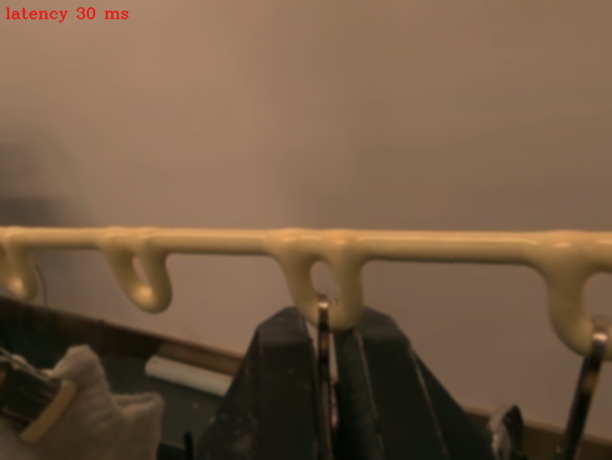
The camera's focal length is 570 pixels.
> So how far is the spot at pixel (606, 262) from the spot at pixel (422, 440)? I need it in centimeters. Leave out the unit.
3.9
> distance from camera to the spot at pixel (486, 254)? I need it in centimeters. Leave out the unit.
8.7
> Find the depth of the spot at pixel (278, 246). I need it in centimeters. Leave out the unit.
9.6
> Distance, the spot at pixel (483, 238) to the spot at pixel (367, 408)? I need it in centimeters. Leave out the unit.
3.3
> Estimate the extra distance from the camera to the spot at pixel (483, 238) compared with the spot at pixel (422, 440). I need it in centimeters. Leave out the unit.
2.3
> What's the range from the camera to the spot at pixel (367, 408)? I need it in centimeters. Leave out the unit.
7.1
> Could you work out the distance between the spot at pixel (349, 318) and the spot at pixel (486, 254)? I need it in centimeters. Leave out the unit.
2.3
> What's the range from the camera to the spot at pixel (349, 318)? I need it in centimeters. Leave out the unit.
8.9
